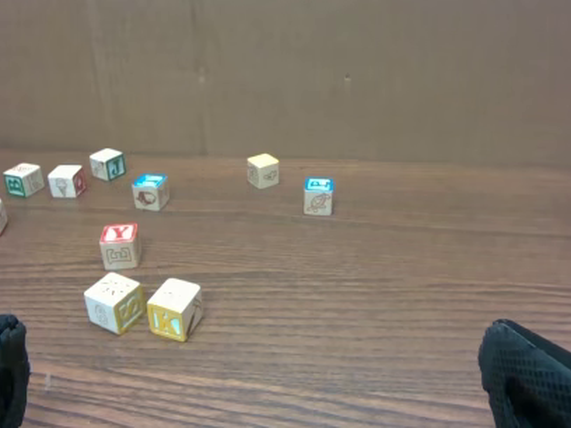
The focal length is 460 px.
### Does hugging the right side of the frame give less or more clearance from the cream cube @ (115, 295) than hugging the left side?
more

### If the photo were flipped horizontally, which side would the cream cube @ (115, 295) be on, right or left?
right

